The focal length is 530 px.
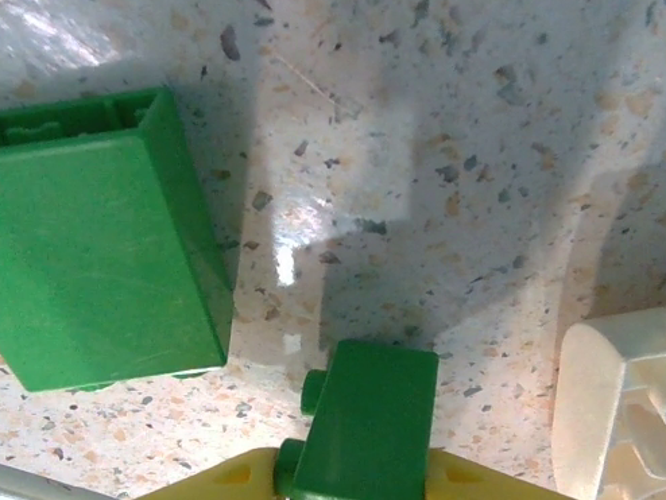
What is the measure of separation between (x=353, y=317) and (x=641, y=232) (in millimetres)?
52

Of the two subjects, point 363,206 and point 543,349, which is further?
point 543,349

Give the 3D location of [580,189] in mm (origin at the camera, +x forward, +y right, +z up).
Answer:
(84, 39, 10)

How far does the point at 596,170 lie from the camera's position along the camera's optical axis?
3.23 inches

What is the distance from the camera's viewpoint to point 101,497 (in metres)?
0.127

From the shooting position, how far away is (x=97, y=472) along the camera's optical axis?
0.119 meters

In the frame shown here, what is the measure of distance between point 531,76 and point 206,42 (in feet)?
0.143

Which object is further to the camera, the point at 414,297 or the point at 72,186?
the point at 414,297

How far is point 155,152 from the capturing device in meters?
0.063

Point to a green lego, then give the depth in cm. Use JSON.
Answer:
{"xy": [372, 413], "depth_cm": 8.3}

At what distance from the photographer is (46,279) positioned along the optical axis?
69 mm

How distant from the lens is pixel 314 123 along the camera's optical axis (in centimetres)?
7.5

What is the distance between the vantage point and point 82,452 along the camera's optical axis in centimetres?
11.4

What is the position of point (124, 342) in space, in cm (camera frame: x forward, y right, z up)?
(7.6, -3.0, -1.4)

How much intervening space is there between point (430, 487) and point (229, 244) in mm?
48

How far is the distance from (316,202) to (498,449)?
8.2cm

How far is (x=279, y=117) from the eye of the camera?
74mm

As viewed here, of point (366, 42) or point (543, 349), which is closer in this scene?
point (366, 42)
